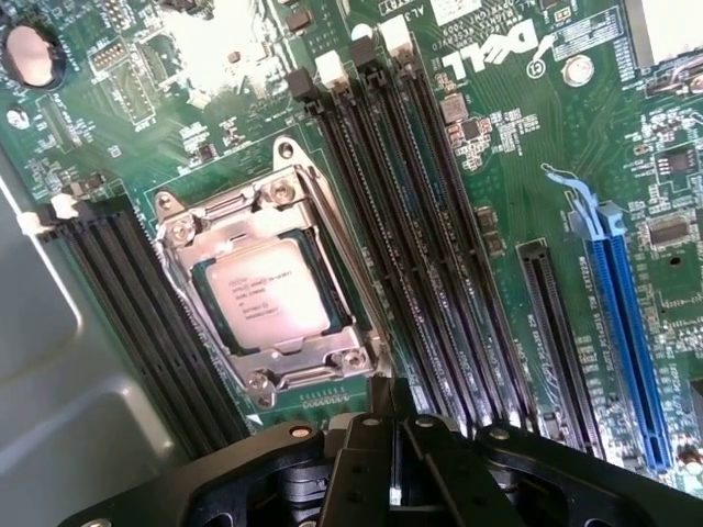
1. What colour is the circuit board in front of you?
The circuit board is green.
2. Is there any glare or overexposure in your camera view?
Yes, there is a bright washed-out patch on the board near the top left.
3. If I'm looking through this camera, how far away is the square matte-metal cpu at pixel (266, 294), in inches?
6
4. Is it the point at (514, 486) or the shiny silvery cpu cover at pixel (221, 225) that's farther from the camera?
shiny silvery cpu cover at pixel (221, 225)
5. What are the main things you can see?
A motherboard, a CPU in its socket, memory slots, a blue expansion slot, a grey metal panel and a black gripper
